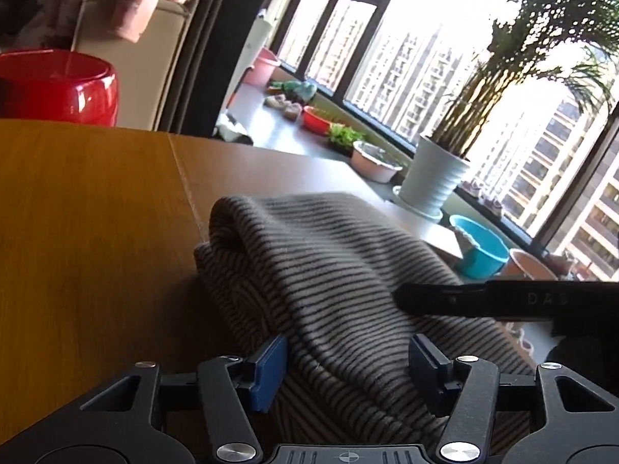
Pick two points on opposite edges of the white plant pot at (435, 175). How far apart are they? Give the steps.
Actual size ≈ 26.2 cm
Opposite edges: (409, 166), (451, 192)
Apparent size = √((451 − 409)² + (192 − 166)²) = 49 px
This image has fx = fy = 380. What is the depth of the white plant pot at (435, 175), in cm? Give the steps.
Depth = focal length × actual size / apparent size = 380 × 26.2 / 49 = 203.2 cm
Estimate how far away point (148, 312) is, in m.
0.196
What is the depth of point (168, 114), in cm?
93.9
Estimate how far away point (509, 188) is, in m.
2.022
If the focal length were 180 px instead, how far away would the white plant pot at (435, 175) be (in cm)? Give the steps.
Depth = focal length × actual size / apparent size = 180 × 26.2 / 49 = 96.2 cm
